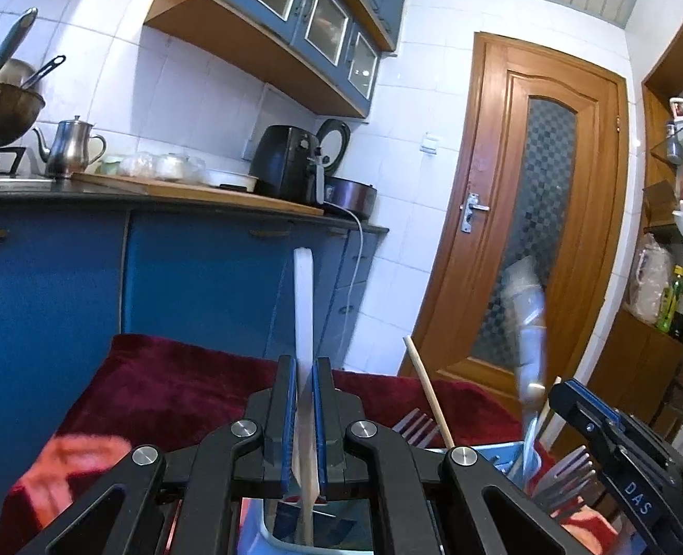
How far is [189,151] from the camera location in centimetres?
98.2

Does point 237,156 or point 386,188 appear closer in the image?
point 237,156

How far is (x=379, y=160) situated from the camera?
1501 millimetres

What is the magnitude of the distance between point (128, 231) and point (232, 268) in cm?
27.6

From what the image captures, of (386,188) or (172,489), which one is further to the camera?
(386,188)

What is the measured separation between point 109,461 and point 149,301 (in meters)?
0.359

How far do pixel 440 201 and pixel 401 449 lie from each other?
4.796 feet

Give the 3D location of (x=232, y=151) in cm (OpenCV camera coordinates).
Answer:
(-42.8, -51.4, 117.1)

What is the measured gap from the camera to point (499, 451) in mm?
181

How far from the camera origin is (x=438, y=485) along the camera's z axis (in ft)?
0.213

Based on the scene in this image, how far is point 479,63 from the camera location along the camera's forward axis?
1211 mm

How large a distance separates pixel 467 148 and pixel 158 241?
133.2 centimetres

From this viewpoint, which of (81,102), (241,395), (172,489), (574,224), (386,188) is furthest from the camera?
(386,188)

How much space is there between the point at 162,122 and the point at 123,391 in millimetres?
922

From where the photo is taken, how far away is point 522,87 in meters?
1.147

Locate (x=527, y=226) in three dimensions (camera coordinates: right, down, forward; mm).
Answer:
(834, -227, 1244)

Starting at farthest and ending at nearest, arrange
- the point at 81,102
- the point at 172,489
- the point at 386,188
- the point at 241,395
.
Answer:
the point at 386,188 → the point at 81,102 → the point at 241,395 → the point at 172,489

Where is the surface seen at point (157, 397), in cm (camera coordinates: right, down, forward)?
(-19.0, 12.7, 27.8)

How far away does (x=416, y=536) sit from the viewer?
0.045m

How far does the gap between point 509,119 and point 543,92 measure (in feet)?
0.848

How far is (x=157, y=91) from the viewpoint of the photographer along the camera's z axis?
2.532 feet

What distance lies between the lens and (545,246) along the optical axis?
1.222 metres

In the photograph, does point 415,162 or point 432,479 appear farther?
point 415,162
